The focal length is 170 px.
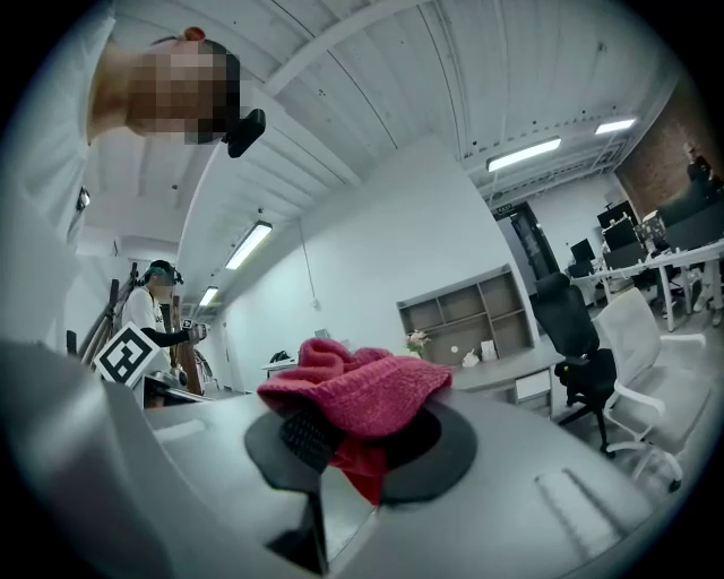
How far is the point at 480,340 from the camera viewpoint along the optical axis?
43.98 inches

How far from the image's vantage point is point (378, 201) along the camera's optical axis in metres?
1.658

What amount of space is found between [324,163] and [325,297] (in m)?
1.495

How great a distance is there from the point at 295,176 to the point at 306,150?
345 mm

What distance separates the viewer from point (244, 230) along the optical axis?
2091 mm

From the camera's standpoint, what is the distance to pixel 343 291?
5.917 feet

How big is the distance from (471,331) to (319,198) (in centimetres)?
227.0

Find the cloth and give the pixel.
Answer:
(360, 392)

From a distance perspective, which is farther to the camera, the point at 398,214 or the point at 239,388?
the point at 239,388

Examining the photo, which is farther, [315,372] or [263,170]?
[263,170]

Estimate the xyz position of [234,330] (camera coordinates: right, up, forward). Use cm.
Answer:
(-286.5, -96.6, 327.2)

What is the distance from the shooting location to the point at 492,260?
1.117 m

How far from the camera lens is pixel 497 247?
43.30 inches

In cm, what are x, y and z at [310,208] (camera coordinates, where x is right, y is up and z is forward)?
(-71.3, 109.0, 218.1)

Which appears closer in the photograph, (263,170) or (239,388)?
(263,170)

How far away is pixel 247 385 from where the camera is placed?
9.645 ft

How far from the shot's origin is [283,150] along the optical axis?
4.219 ft

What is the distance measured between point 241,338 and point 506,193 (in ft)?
20.366

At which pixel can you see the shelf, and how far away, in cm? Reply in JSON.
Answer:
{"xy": [474, 317], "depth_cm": 115.7}
